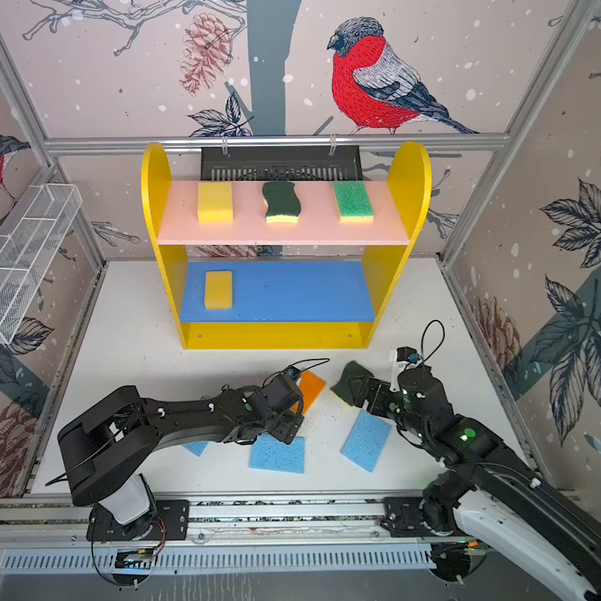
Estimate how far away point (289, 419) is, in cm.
76.7
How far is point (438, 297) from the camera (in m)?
1.145
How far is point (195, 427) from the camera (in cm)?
52.3
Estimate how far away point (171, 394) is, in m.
0.893
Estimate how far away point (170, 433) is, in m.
0.481
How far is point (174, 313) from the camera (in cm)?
88.1
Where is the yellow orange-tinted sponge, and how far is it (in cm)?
(218, 284), 94.6 cm
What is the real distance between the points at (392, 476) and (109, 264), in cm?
103.6
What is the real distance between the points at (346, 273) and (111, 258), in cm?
79.7
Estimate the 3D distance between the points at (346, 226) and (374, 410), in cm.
36.8
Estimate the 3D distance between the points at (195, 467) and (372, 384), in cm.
43.7
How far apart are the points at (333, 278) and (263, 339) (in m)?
0.255
